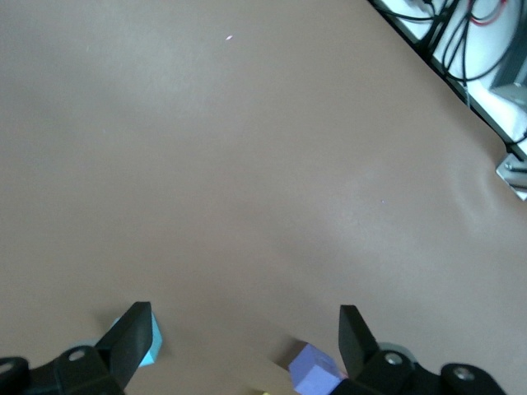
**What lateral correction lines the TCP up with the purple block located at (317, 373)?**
right by 95 mm

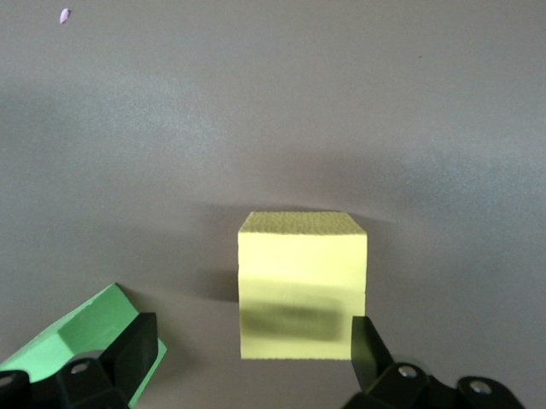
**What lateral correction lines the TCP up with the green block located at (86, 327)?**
left by 96 mm

